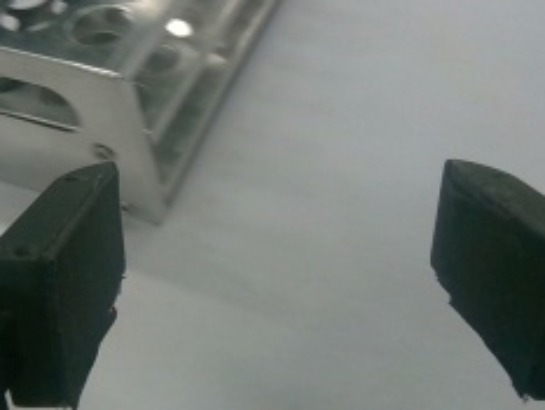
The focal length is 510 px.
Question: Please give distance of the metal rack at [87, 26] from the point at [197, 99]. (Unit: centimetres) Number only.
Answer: 6.9

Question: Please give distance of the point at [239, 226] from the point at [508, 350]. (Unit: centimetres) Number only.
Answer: 12.2

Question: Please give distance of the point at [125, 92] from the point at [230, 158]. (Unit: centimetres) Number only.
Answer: 7.8

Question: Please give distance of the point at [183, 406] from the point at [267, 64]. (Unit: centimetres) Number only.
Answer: 16.4

